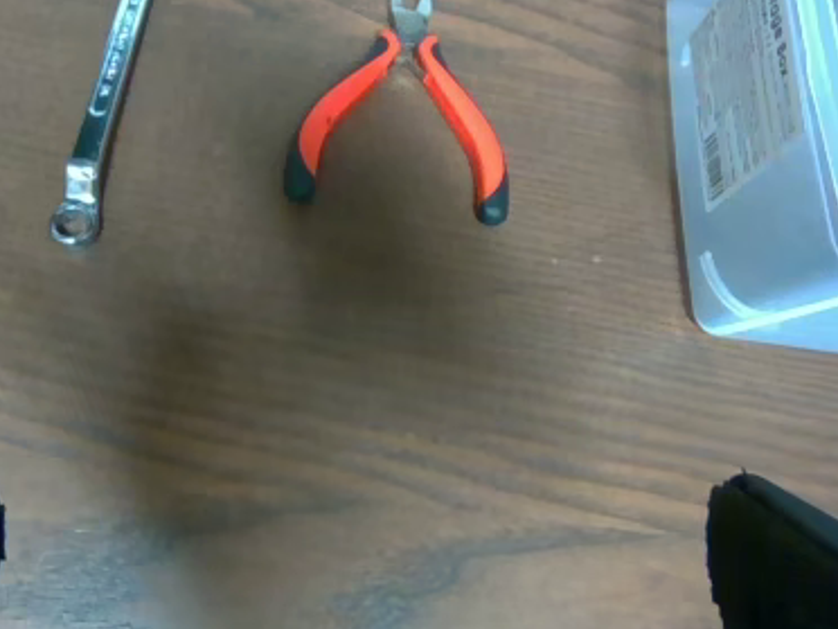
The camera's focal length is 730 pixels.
To list the white label @ (749, 107) after the pliers @ (404, 39) when naming things across the image from one edge to the other, which edge, right or left, do you begin at?
[A] right
[B] left
[B]
If I drag the white label @ (749, 107) straight away from the pliers @ (404, 39), which way does it move in the image, right or left?
[A] left
[B] right
[B]
